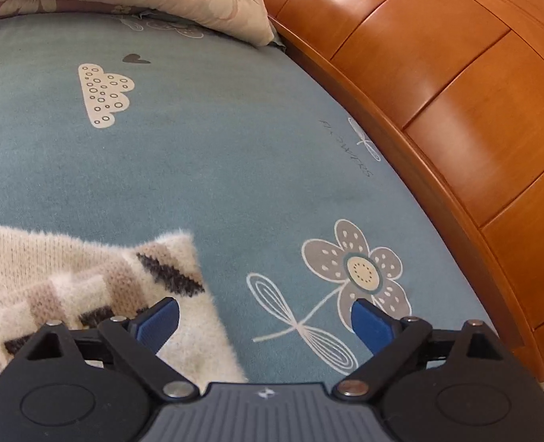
Work out how much farther pixel column 439, row 47 lies from the camera than pixel column 325, row 283 does. Report lengths in metres. Answer in JSON. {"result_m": 0.196}
So which is further, pixel column 125, row 193 or pixel column 426, row 31? Answer in JSON. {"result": "pixel column 426, row 31"}
Check if pixel column 468, row 256 is closer to camera than pixel column 88, row 171. Answer in JSON. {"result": false}
the depth at pixel column 368, row 226 (metres)? Answer in JSON. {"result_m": 0.380}
What distance is there between pixel column 88, row 171 and pixel column 368, row 226 (metres)? Answer in JSON. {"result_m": 0.330}
Estimate how far pixel column 439, row 47 lies from pixel column 426, row 31 in the physical scene. Report lengths in metres. Answer in JSON. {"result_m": 0.053}
